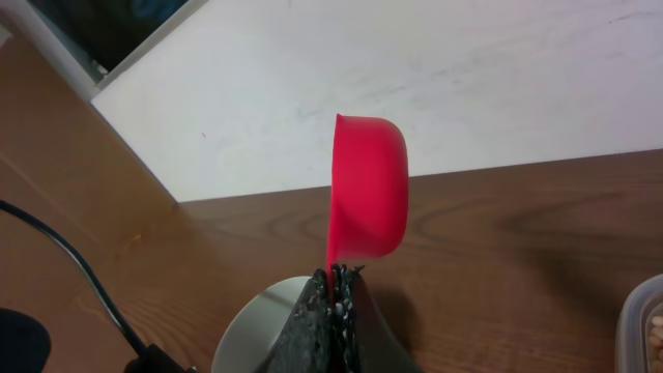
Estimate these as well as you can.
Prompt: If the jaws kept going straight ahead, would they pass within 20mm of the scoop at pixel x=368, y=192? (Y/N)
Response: N.

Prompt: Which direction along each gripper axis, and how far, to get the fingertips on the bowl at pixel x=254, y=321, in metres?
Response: left: 0.071, down: 0.177 and forward: 0.161

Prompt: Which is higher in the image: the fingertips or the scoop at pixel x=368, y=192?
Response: The scoop at pixel x=368, y=192.

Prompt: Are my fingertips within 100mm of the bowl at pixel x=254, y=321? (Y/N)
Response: N.

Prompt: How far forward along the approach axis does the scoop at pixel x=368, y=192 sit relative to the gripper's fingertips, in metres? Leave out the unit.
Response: 0.015

